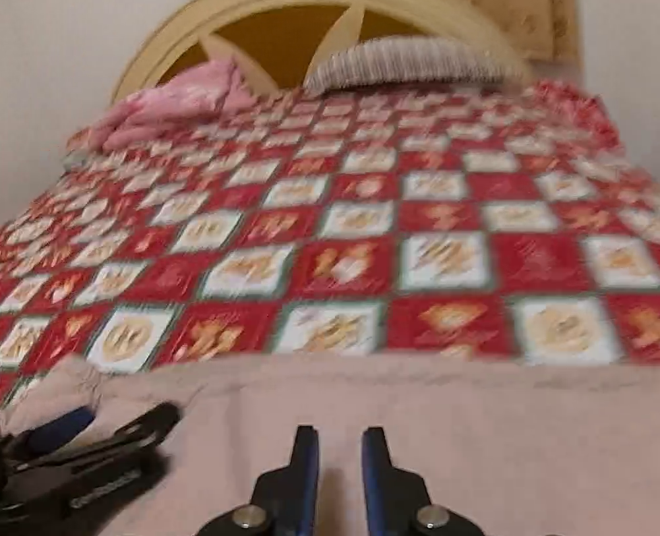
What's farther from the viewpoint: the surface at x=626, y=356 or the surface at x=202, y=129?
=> surface at x=202, y=129
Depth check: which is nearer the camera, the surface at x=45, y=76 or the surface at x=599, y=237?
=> surface at x=599, y=237
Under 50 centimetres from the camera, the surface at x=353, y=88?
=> no
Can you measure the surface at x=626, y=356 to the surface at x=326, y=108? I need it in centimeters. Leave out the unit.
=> 91
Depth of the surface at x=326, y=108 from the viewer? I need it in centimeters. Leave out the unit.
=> 97
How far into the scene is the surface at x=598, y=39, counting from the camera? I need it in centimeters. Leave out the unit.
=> 123
